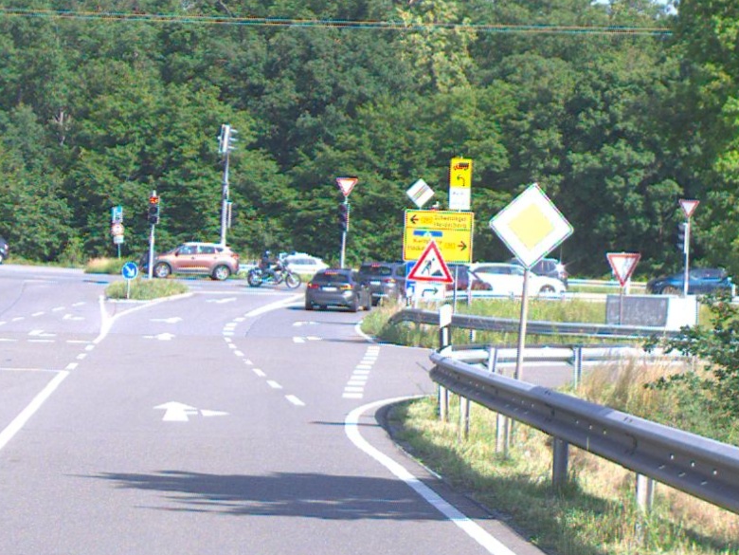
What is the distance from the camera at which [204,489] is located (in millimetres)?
22727

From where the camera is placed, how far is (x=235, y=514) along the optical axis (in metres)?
20.4

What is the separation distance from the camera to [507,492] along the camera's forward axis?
23.1m

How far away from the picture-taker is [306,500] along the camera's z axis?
2188 centimetres

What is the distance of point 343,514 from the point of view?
2054 cm

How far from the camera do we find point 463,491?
904 inches

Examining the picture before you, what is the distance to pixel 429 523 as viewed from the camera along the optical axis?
19.9 m

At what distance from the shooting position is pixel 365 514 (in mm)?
20583
